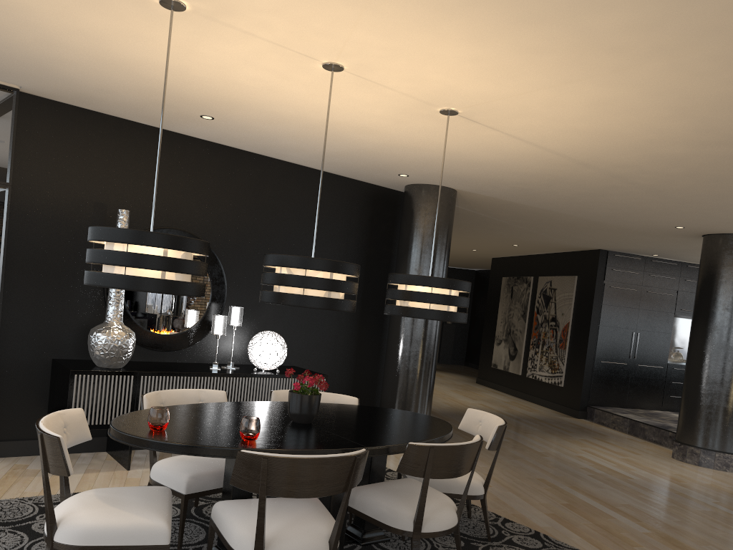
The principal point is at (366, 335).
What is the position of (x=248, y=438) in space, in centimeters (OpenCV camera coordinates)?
(-56, 48, 296)

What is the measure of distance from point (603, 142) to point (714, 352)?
166 inches

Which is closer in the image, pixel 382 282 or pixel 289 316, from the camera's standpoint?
pixel 289 316

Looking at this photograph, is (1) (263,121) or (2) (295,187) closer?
(1) (263,121)

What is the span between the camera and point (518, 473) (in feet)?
20.1

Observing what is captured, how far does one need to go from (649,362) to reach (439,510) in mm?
8248

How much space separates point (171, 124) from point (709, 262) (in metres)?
6.17

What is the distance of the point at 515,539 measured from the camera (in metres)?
4.22

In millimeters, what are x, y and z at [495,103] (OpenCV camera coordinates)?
(767, -1378, 3752)

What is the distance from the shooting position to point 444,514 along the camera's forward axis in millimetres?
3415

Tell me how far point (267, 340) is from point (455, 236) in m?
5.82

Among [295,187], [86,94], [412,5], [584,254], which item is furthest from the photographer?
[584,254]

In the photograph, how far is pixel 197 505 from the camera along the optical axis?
13.6ft

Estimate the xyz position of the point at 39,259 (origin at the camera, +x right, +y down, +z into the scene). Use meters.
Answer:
(-2.50, -0.58, 4.83)

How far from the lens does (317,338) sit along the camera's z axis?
6.48m

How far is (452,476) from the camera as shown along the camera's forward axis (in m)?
3.32

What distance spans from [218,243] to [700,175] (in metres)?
4.02

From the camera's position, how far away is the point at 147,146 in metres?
5.24

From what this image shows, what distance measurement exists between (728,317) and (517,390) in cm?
512

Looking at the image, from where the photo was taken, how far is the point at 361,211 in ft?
21.8

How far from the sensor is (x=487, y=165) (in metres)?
5.33

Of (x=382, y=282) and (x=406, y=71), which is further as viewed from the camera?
(x=382, y=282)

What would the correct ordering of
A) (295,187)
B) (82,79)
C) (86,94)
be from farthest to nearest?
(295,187) > (86,94) > (82,79)
